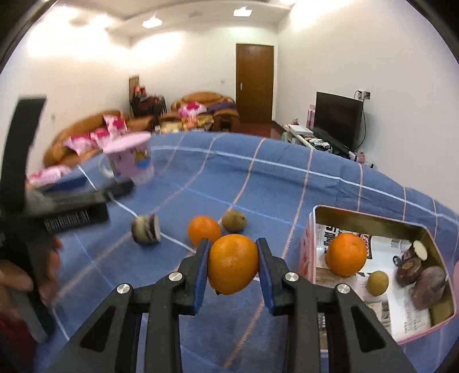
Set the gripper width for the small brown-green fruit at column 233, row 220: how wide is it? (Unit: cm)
2.6cm
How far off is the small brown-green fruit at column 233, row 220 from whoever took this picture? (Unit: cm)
19.9cm
